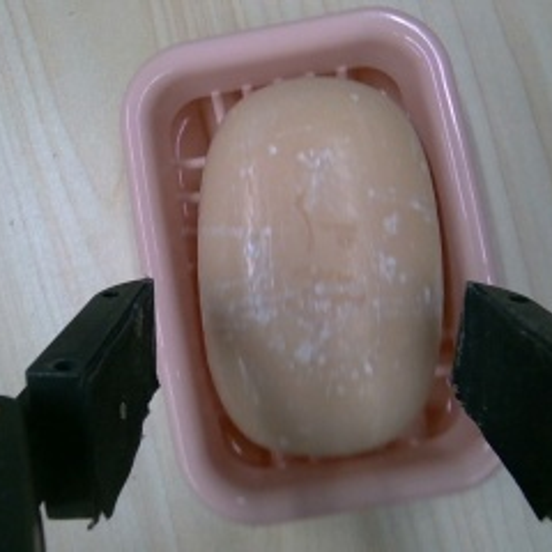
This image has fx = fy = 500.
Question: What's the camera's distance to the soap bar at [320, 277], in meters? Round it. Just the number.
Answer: 0.11

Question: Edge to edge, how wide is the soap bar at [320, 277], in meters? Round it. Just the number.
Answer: 0.06

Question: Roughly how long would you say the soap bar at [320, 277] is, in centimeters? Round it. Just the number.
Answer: 9

